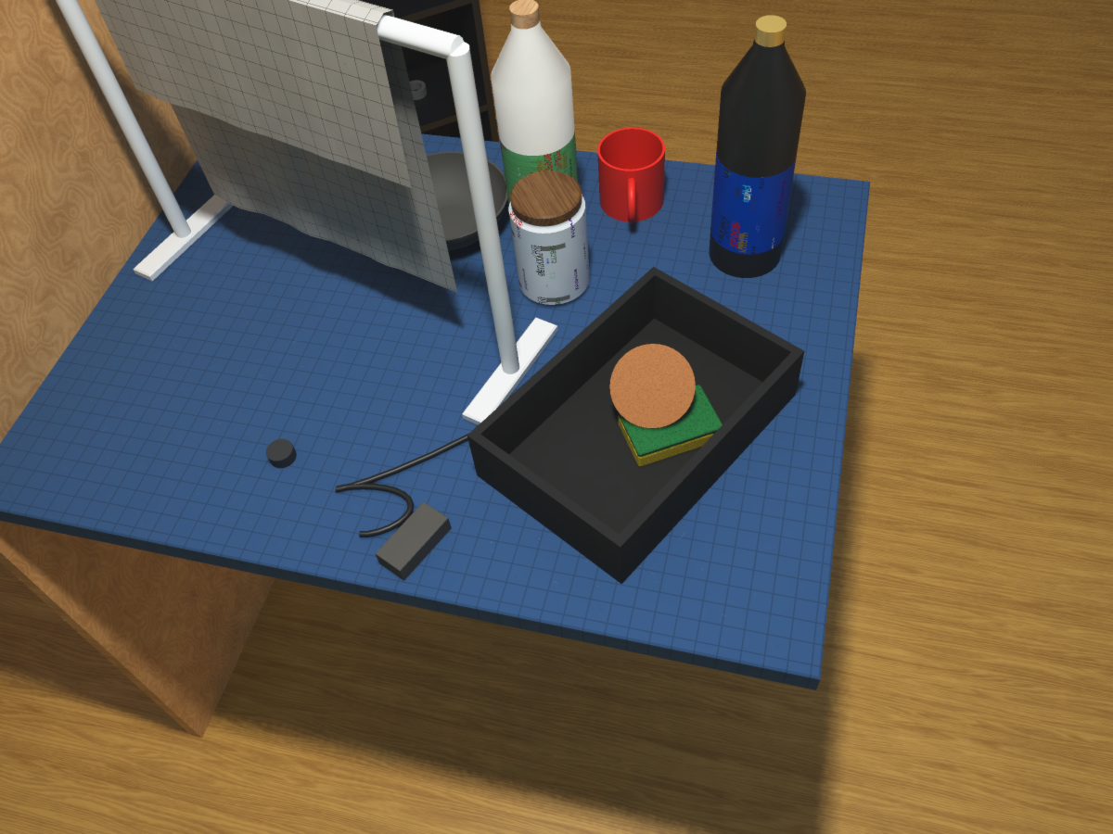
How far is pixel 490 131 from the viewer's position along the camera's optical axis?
7.495 ft

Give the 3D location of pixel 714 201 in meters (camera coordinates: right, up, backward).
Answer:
(0.183, 0.250, -1.147)

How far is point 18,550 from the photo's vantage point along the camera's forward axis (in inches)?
46.54

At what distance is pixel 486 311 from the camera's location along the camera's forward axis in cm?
119.5

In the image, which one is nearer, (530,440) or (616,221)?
(530,440)

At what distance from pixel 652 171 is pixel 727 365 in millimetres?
273

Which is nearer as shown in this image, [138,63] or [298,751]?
[138,63]

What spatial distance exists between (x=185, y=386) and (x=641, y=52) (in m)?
2.000

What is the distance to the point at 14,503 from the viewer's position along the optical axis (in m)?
1.076

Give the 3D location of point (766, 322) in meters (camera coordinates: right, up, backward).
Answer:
(0.245, 0.111, -1.154)

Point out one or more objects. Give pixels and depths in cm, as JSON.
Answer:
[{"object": "bottle", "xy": [756, 155], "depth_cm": 105.0}]

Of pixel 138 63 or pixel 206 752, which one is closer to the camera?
pixel 138 63

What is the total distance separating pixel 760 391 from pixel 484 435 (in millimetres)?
283

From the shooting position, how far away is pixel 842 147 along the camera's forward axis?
2.466 m

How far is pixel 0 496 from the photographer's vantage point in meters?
1.083

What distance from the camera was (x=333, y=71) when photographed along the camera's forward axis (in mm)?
877

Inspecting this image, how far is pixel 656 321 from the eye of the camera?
1163 millimetres

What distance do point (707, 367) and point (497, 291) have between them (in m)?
0.264
